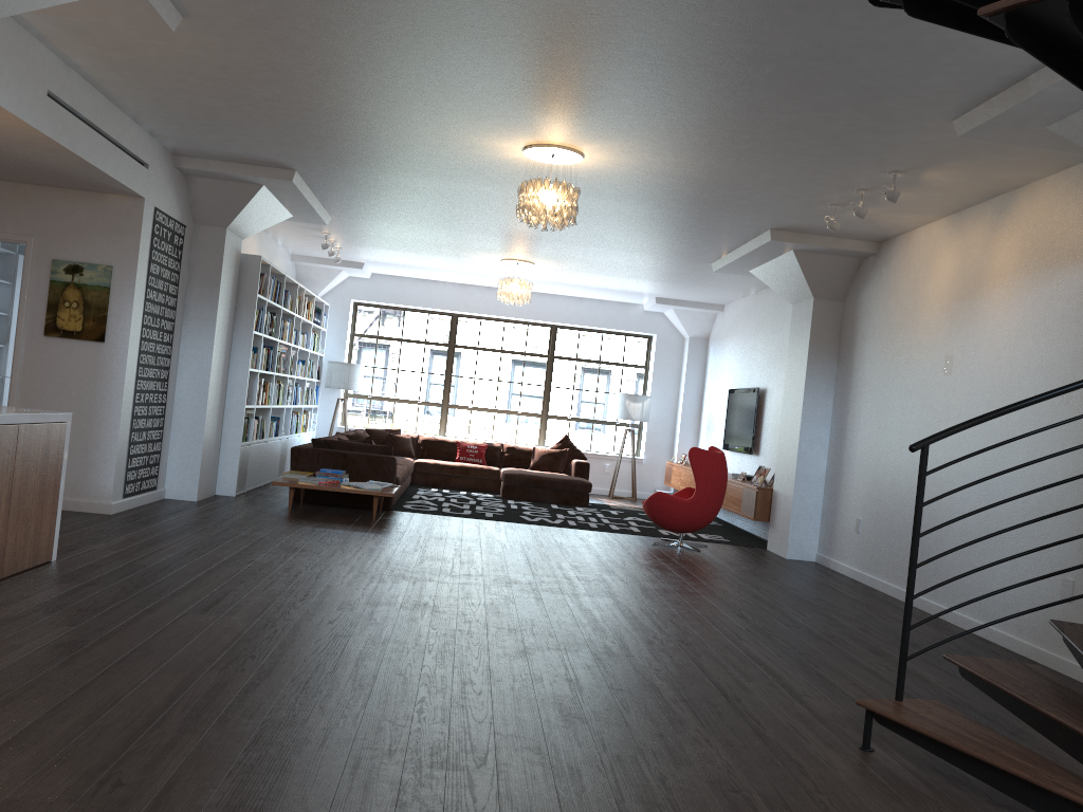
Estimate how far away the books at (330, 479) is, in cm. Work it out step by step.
Endpoints: (316, 477), (349, 478)
Real span ≈ 32.9 cm
Span in the image = sqrt((349 - 316)^2 + (478 - 477)^2) = 33 px
Focal length ≈ 940 px
Distance = focal length * real span / span in the image = 940 * 32.9 / 33 = 937.2 cm
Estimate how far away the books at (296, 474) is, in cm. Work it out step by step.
Endpoints: (282, 474), (314, 474)
Real span ≈ 31.6 cm
Span in the image = 314 - 282 = 32 px
Distance = focal length * real span / span in the image = 940 * 31.6 / 32 = 928.2 cm
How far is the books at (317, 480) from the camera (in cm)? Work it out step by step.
Endpoints: (298, 479), (340, 482)
Real span ≈ 40.1 cm
Span in the image = sqrt((340 - 298)^2 + (482 - 479)^2) = 42 px
Distance = focal length * real span / span in the image = 940 * 40.1 / 42 = 897.5 cm
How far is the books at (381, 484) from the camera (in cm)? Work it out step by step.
Endpoints: (368, 481), (398, 484)
Real span ≈ 29.9 cm
Span in the image = sqrt((398 - 368)^2 + (484 - 481)^2) = 30 px
Distance = focal length * real span / span in the image = 940 * 29.9 / 30 = 936.9 cm
